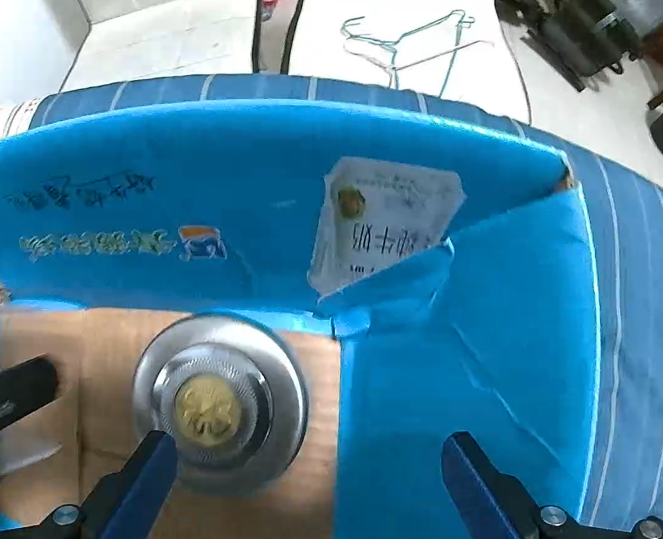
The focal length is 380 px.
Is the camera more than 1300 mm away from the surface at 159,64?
No

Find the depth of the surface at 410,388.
Its depth is about 141 mm.

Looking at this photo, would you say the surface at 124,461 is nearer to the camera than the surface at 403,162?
No

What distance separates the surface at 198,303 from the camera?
I'd say 183 mm.

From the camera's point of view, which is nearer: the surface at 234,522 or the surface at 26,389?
The surface at 26,389 is the nearer one.

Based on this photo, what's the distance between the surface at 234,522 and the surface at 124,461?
Around 73 mm.

